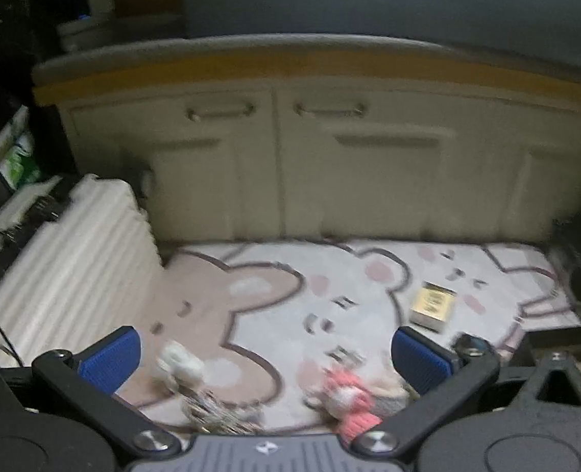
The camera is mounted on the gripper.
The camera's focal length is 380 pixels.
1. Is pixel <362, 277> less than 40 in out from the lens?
Yes
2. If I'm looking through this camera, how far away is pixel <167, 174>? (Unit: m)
0.591 m
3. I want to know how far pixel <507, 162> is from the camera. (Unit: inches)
21.1 in
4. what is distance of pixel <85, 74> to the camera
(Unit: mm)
464 mm
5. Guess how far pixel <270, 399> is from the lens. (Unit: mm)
438 mm
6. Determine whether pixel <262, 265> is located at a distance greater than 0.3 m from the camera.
Yes
